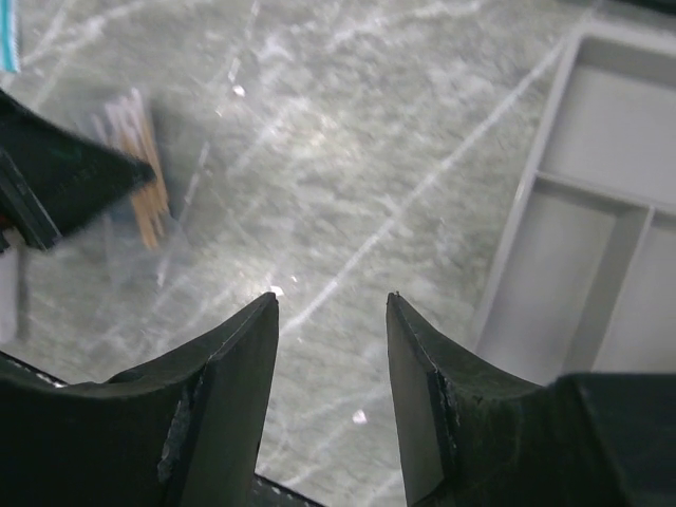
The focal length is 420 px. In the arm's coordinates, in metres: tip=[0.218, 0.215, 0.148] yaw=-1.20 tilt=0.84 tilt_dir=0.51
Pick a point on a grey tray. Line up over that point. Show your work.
Grey tray: at (581, 290)
Going straight down, the gripper lands at: (371, 270)
Gap right in the image ≈ 0.136 m
Gap up in the image ≈ -0.012 m
Image right, in the arm's axes = (cos(yaw), sin(yaw)) = (cos(-1.20), sin(-1.20)) = (0.362, -0.932)
Image up, in the arm's axes = (-sin(yaw), cos(yaw)) = (0.932, 0.362)
Move = gap right × image right + gap up × image up = 0.136 × (0.362, -0.932) + (-0.012) × (0.932, 0.362) = (0.038, -0.131) m
Target = tip + move = (0.218, 0.215) + (0.038, -0.131) = (0.256, 0.084) m
Length of the move = √(0.038² + (-0.131)²) = 0.136 m
Lined up before the move (within 0.02 m)? 0.136 ≥ 0.02, so no
